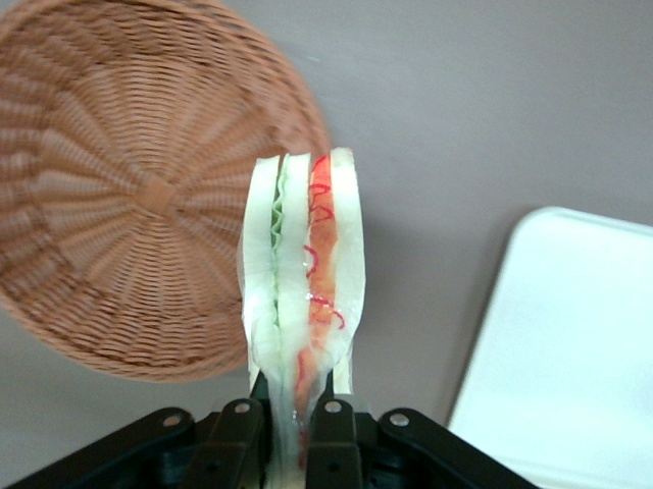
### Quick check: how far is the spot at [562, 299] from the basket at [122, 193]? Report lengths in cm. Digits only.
39

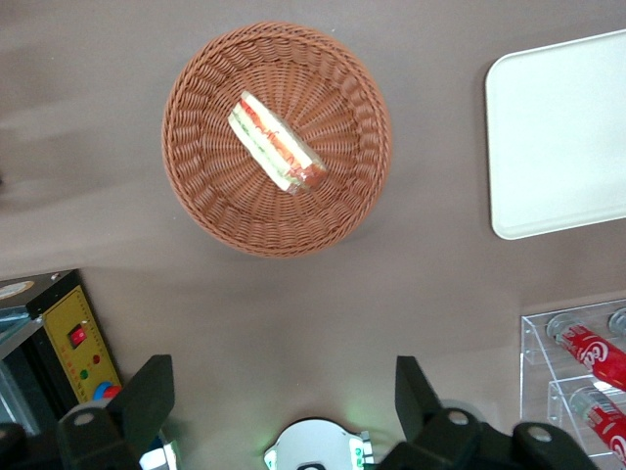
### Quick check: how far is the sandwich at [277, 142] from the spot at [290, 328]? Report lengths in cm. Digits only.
33

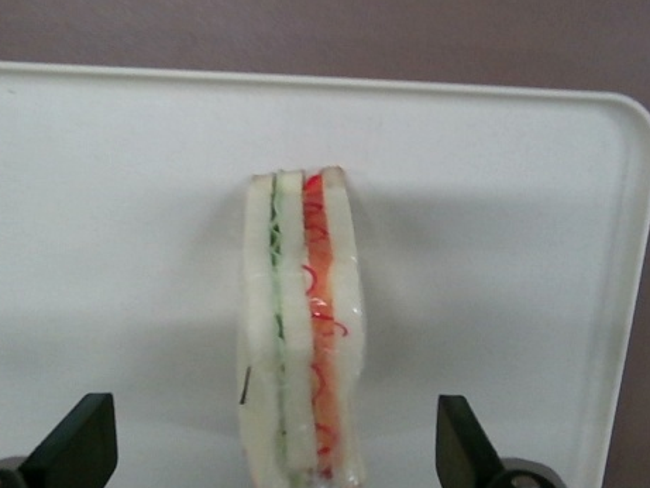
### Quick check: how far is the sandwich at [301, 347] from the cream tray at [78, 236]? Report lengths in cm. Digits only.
14

